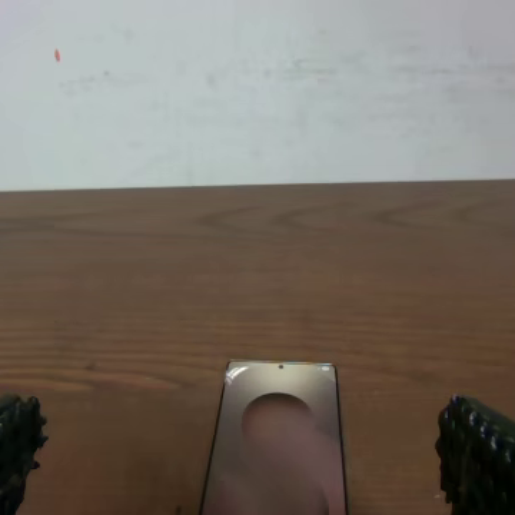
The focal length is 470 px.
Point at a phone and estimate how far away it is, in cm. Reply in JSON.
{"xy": [276, 469], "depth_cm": 26.3}
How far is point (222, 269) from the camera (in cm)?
43.6
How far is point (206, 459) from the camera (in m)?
0.269
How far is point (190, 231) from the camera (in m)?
0.500
